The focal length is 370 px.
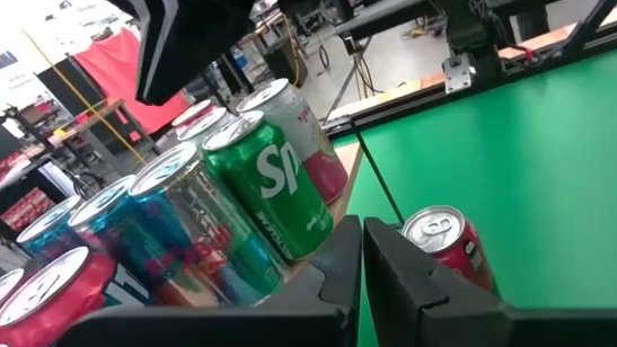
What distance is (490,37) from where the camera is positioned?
640mm

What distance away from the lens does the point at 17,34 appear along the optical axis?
430.8 centimetres

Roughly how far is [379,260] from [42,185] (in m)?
3.643

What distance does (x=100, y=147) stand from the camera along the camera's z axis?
377.1cm

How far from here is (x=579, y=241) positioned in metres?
0.356

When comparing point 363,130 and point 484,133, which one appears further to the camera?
point 363,130

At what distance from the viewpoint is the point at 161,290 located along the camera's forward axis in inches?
10.63

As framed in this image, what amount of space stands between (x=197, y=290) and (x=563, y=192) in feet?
1.354

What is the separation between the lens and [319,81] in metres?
4.275

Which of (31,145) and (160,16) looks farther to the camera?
(31,145)

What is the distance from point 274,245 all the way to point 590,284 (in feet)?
0.949

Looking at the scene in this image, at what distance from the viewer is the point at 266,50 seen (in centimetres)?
437.5

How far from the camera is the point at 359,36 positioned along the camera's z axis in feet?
3.768

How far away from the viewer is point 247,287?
26.9 centimetres

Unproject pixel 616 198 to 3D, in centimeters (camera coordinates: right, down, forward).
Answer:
(33.1, 2.7, 37.1)

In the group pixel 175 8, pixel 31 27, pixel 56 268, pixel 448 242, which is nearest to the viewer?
pixel 175 8

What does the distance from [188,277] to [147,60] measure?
154 millimetres

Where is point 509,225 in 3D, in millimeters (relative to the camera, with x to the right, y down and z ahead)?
(237, 62, 417)

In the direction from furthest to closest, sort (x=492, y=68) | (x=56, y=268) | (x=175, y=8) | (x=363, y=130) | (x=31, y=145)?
(x=31, y=145) > (x=363, y=130) > (x=492, y=68) > (x=56, y=268) > (x=175, y=8)

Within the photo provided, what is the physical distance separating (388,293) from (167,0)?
0.206 meters

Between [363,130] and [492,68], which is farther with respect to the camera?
[363,130]

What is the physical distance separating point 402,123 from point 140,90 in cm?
60.1

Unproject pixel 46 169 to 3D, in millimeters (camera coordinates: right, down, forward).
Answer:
(-2122, -33, 3055)
